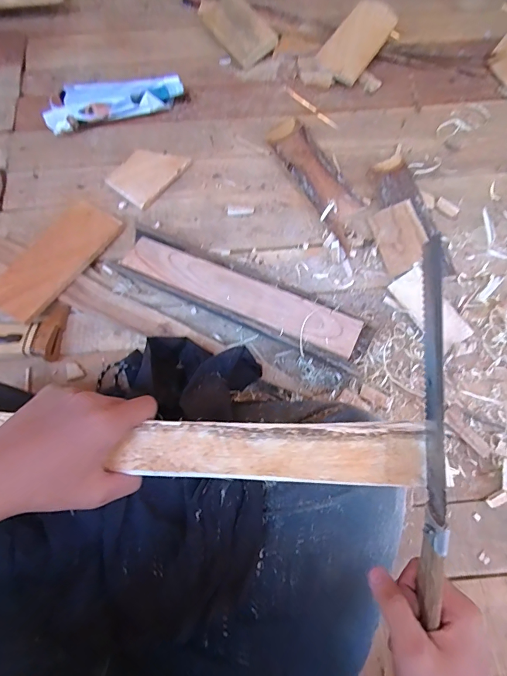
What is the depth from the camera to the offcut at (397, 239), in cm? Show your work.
Edges: (384, 208), (410, 269)
True span across the line of sight ≈ 11.3 cm
Span in pixels = √((410 − 384)² + (269 − 208)²) = 66 px
Focal length ≈ 390 px
Depth = focal length × true span ÷ span in pixels = 390 × 11.3 ÷ 66 = 66.8 cm
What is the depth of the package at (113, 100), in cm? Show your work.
Edges: (42, 115), (183, 83)
True span across the line of sight ≈ 28.2 cm
Span in pixels = √((183 − 42)² + (115 − 83)²) = 145 px
Depth = focal length × true span ÷ span in pixels = 390 × 28.2 ÷ 145 = 75.8 cm
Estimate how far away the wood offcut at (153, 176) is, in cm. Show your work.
Edges: (134, 206), (185, 156)
True span across the line of sight ≈ 13.3 cm
Span in pixels = √((185 − 134)² + (206 − 156)²) = 71 px
Depth = focal length × true span ÷ span in pixels = 390 × 13.3 ÷ 71 = 73.1 cm
